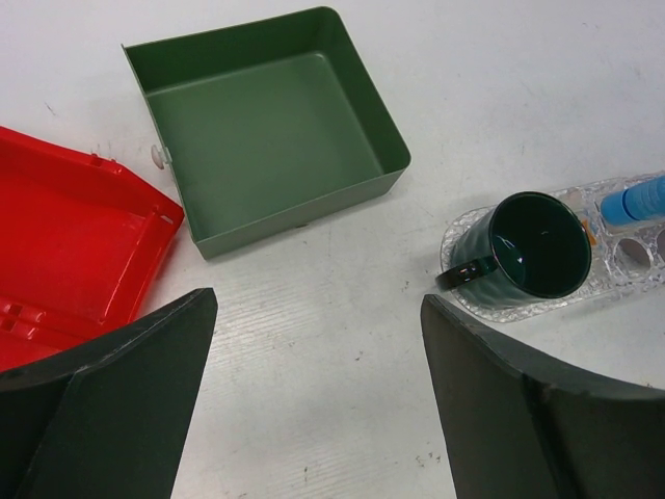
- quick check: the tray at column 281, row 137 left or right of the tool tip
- left
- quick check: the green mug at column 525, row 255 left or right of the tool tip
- right
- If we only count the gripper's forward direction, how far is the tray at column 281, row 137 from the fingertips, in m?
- 0.262 m
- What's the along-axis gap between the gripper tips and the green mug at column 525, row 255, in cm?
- 16.8 cm
